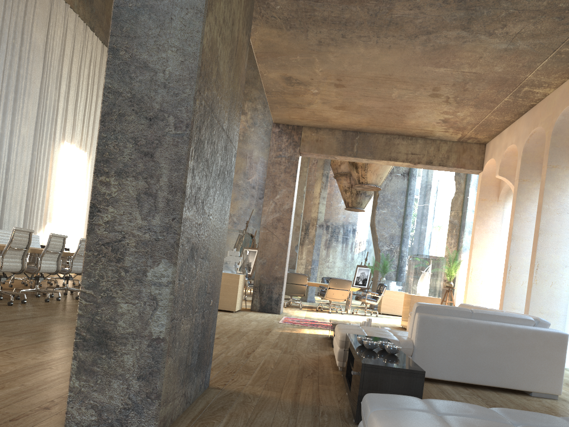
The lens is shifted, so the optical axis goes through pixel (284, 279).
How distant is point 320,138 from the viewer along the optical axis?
389 inches

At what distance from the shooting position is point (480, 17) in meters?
5.30

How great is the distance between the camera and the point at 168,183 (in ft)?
7.40

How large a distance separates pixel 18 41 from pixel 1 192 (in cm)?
423

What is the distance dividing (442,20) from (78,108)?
15119 millimetres

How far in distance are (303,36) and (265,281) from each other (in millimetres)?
4909

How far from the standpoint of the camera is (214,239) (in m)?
2.98

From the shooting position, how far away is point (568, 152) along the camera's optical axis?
6.80 meters

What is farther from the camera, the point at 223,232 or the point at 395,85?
the point at 395,85

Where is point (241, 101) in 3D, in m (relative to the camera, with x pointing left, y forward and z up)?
(0.29, 3.32, 1.21)

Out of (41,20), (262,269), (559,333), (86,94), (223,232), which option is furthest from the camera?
(86,94)

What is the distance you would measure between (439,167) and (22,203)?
39.6ft

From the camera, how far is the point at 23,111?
46.7ft

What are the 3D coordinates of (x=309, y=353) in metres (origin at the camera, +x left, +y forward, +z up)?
(-0.27, 5.33, -0.81)

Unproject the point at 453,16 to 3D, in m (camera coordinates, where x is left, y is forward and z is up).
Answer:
(-1.85, 5.35, 2.88)

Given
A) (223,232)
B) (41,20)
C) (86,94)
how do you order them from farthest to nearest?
(86,94) > (41,20) > (223,232)

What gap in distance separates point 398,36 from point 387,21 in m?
0.38

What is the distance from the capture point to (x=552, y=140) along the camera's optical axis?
682 centimetres

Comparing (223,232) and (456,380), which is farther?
(456,380)

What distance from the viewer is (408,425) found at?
5.52 ft

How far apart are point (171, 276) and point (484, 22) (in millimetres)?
5024

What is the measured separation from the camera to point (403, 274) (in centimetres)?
2576

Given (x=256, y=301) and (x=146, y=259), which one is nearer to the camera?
(x=146, y=259)
